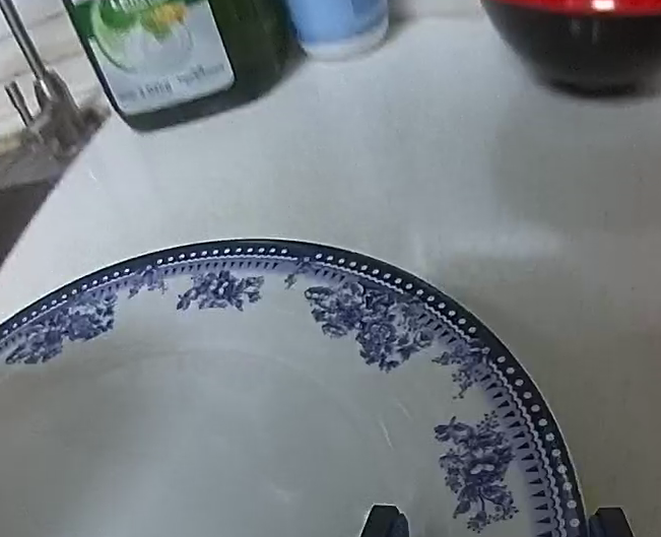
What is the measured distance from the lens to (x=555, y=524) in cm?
10.2

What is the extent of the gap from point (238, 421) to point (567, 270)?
0.125 metres

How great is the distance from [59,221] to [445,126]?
0.218m

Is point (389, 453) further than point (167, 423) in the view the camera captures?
No

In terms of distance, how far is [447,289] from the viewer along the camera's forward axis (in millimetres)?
220

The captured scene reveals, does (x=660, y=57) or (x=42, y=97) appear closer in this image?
(x=660, y=57)

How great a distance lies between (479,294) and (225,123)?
0.661 feet

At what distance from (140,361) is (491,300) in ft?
0.390

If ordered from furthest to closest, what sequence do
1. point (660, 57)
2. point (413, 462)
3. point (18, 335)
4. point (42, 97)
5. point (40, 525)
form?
point (42, 97) > point (660, 57) > point (18, 335) > point (40, 525) > point (413, 462)

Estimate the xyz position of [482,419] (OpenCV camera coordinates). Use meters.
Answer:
(0.032, 0.032, 0.129)

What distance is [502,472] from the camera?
0.118m

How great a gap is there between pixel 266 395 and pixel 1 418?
93mm

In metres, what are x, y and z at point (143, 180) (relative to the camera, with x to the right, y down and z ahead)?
(-0.105, -0.050, 0.337)

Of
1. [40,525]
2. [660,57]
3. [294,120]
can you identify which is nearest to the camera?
[40,525]

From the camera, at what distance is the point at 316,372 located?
0.537ft

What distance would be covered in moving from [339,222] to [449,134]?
0.071m

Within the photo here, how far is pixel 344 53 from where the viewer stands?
0.360 meters

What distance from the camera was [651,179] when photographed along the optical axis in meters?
0.233

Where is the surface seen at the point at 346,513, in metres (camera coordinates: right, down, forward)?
(0.002, 0.057, 0.140)

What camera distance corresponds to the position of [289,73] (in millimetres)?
373

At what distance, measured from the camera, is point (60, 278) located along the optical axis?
0.980 feet

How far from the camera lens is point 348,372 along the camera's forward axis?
15.8 centimetres

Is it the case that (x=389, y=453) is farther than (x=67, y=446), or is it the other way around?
(x=67, y=446)
